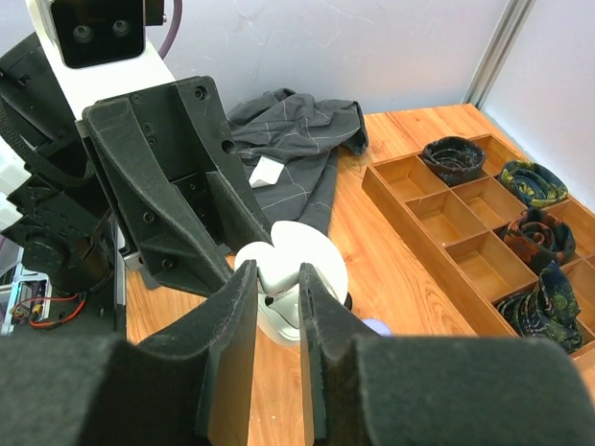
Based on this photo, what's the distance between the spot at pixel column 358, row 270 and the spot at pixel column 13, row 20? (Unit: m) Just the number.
0.578
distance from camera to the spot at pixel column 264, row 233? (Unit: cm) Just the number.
18.6
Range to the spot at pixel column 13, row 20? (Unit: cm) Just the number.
50.2
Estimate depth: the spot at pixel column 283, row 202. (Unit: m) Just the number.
0.530
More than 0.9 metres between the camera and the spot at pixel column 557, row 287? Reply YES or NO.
NO
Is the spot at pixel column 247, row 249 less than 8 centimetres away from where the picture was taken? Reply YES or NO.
NO
